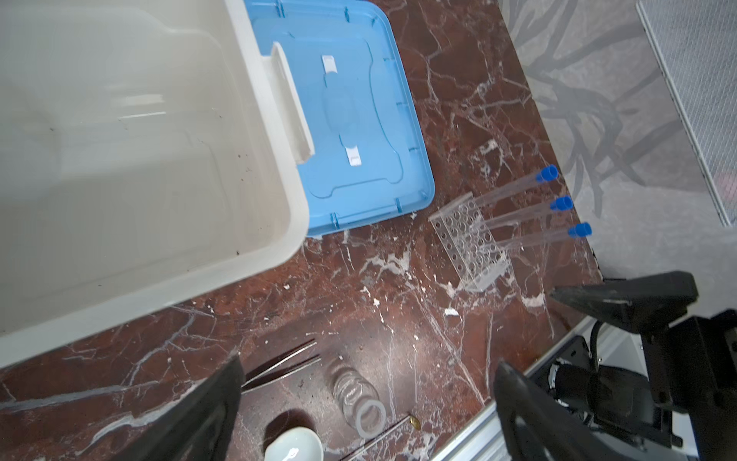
> Suppose someone pokes the big white plastic bin located at <157, 141> so it slides right in the picture; does it go toward the centre or away from the centre of the frame?
Toward the centre
> Where, left or right, would the big white plastic bin located at <157, 141> be in a left-right mirrored copy of the picture?
Right
